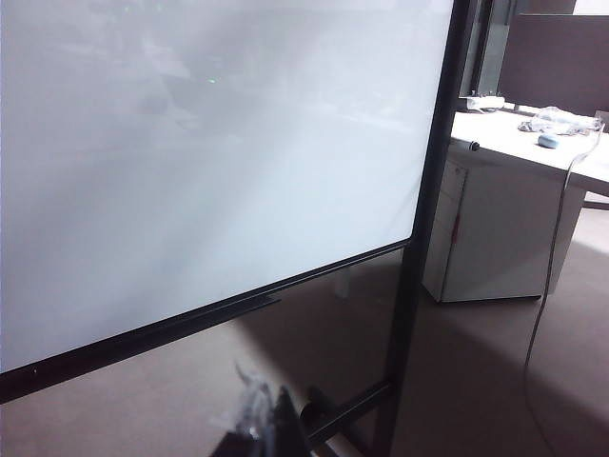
In the direction the gripper is pointing, how far off is the whiteboard at (189, 142)? Roughly is fine.
Answer: 36 cm.
How far across, left or right, is the whiteboard at (189, 142) from the jaws? Roughly is fine.
Answer: 12 cm left.
